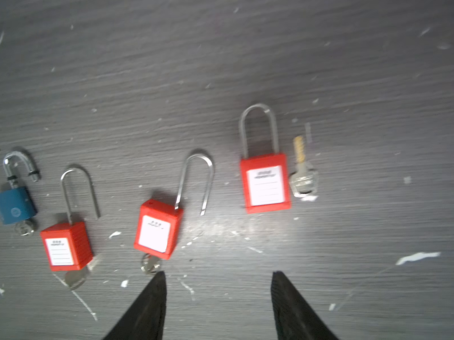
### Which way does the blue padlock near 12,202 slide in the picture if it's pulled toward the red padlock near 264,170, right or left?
right

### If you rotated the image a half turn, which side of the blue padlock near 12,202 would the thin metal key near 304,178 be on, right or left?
left

